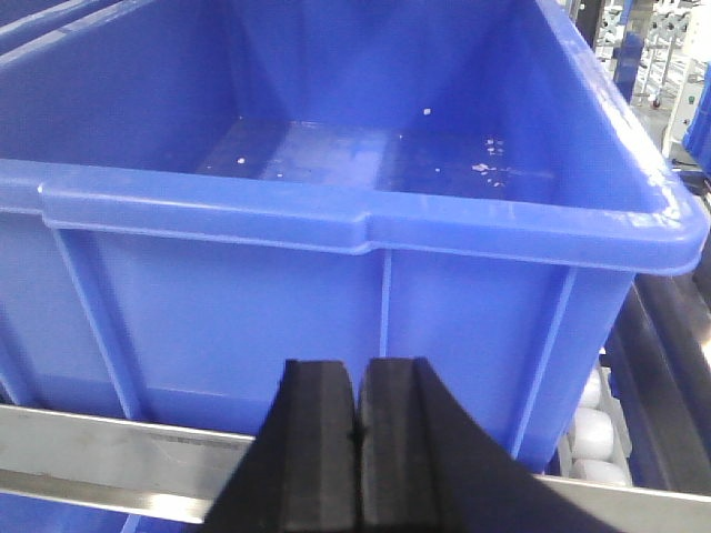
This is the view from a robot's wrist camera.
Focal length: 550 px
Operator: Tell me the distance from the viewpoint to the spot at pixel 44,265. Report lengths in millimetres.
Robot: 248 millimetres
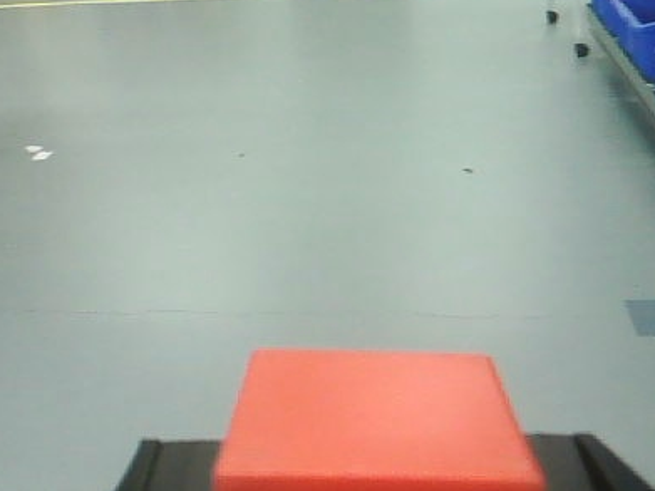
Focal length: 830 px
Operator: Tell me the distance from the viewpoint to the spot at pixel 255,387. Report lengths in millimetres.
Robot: 95 millimetres
